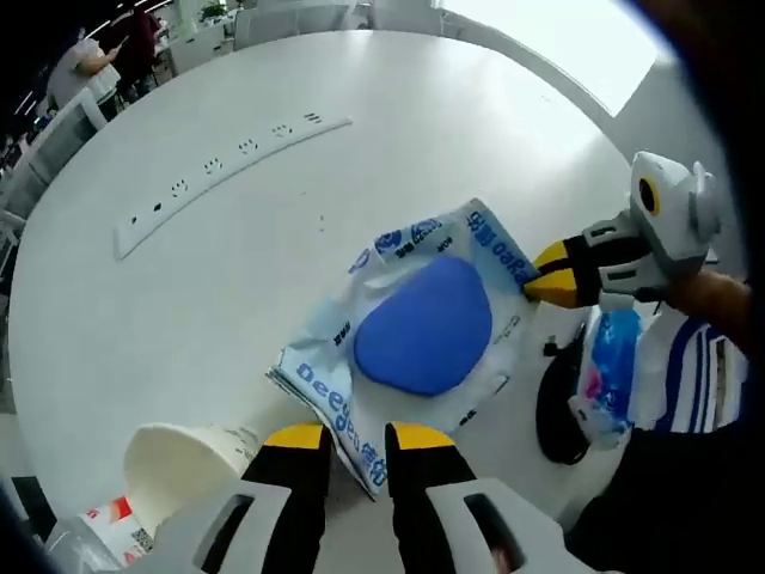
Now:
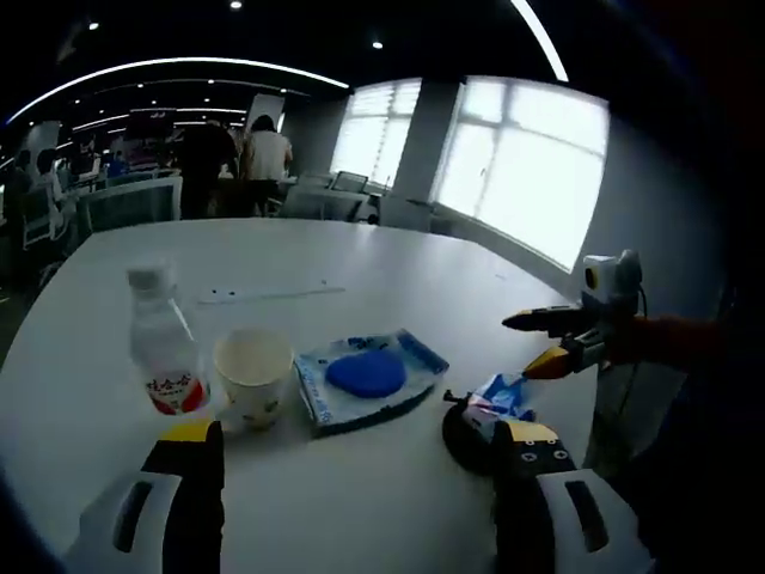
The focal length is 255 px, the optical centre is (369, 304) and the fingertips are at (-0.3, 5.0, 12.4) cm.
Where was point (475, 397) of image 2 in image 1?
[584, 364]
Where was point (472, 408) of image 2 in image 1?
[580, 393]
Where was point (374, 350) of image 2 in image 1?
[431, 259]
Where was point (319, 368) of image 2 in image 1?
[340, 359]
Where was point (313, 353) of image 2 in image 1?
[321, 319]
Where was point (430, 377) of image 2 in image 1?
[523, 312]
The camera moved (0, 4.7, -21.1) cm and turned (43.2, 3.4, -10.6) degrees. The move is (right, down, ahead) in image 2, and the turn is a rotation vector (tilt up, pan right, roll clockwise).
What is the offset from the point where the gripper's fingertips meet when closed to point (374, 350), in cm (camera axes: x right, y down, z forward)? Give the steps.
Same point in image 1: (431, 259)
Lens distortion: small
Without the rotation = (431, 259) rotated by (-43.2, -3.4, 10.6) degrees = (413, 483)
Parallax in y = 483 - 350 = 133 px
Pixels from centre = 483 - 304 = 179 px
Depth = (focal length * move down - pixels from centre * move ahead) / parallax = (255 * 4.7 - 179 * (-21.1)) / 133 = (1198.5 - (-3776.9)) / 133 = 4975.4 / 133 = 37.4 cm
Right of the camera ≈ 0.8 cm
Down from the camera ≈ 6.9 cm
From the fingertips = (right, down, depth) - fingertips = (0.8, 6.9, 37.4) - (-0.3, 5.0, 12.4) = (1.1, 1.9, 25.0) cm
Is that point where the fingertips would close? no
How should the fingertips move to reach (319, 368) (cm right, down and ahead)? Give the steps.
Same point in image 1: (340, 359)
Lens distortion: small
Without the rotation = (340, 359) rotated by (-43.2, -3.4, 10.6) degrees = (254, 658)
Parallax in y = 658 - 368 = 290 px
Pixels from centre = 658 - 304 = 354 px
Depth = (focal length * move down - pixels from centre * move ahead) / parallax = (255 * 4.7 - 354 * (-21.1)) / 290 = (1198.5 - (-7469.4)) / 290 = 8667.9 / 290 = 29.9 cm
Right of the camera ≈ -6.0 cm
Down from the camera ≈ 7.8 cm
From the fingertips = (right, down, depth) - fingertips = (-6.0, 7.8, 29.9) - (-0.3, 5.0, 12.4) = (-5.7, 2.8, 17.5) cm
Is that point where the fingertips would close? no
